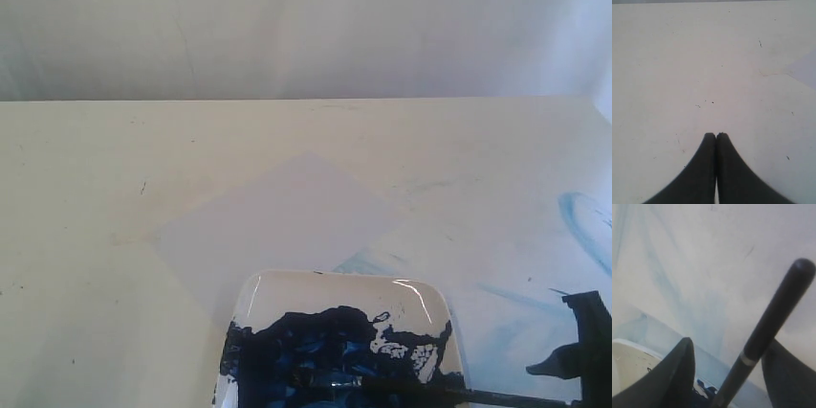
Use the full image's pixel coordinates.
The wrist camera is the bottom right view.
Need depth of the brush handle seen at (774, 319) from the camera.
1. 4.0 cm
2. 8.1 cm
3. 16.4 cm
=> 2. 8.1 cm
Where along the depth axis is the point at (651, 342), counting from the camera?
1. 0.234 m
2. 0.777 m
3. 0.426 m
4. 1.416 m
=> 1. 0.234 m
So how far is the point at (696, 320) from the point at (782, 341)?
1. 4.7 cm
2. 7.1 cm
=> 2. 7.1 cm
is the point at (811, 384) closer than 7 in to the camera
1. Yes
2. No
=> 1. Yes
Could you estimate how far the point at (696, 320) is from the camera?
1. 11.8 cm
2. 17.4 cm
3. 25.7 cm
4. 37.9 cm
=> 2. 17.4 cm
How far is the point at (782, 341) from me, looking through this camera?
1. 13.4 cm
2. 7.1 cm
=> 1. 13.4 cm
